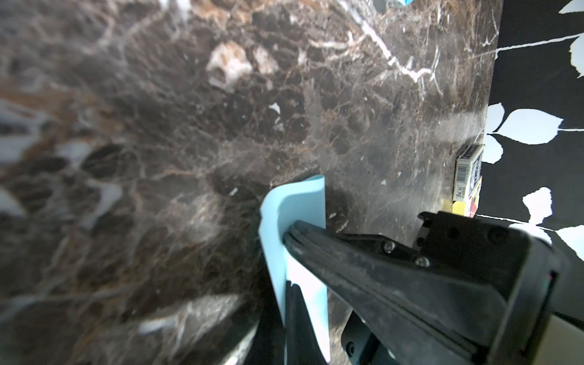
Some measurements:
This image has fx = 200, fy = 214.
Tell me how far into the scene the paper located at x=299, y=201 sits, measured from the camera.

~3.8 inches

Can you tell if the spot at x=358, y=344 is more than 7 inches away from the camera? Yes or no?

no

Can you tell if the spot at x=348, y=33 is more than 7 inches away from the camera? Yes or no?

no

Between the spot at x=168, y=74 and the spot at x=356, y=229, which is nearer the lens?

the spot at x=168, y=74

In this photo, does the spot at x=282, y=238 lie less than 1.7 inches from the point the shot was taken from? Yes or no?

no

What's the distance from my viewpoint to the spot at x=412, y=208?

~8.4 inches

